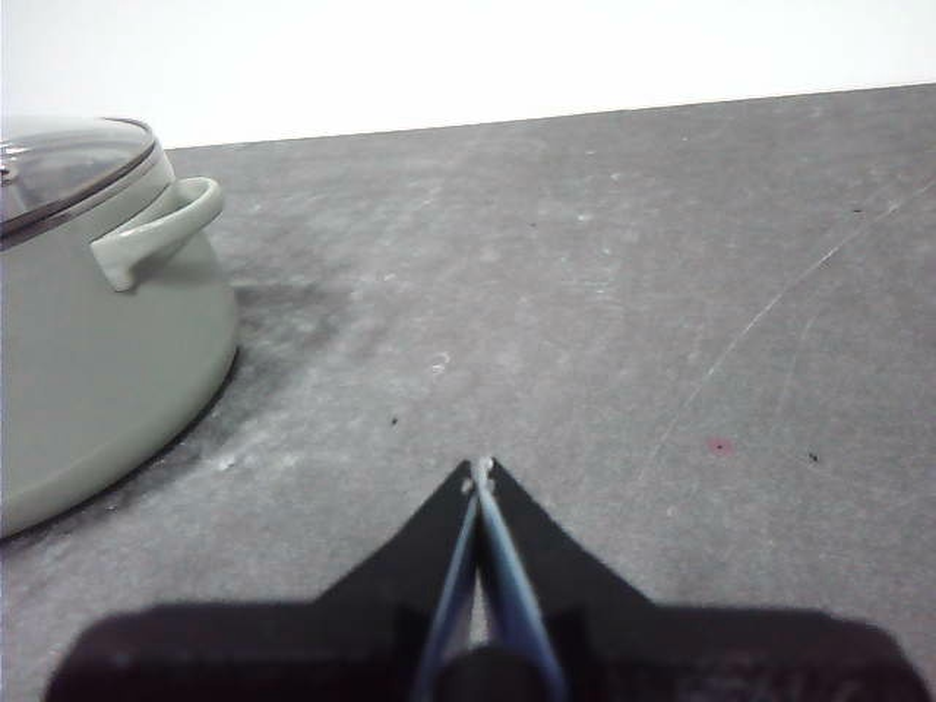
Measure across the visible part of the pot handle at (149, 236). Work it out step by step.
True span ≈ 6.4 cm
Edge pixels: (103, 271), (218, 187)
Apparent span = sqrt((218 - 103)^2 + (271 - 187)^2) = 142 px
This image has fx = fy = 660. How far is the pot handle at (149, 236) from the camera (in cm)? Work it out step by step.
Distance = focal length * true span / apparent span = 660 * 6.4 / 142 = 29.7 cm
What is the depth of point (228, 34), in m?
0.797
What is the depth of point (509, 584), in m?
0.091
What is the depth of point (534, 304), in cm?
41.7
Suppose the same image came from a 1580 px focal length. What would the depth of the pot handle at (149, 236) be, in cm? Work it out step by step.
Distance = focal length * true span / apparent span = 1580 * 6.4 / 142 = 71.2 cm
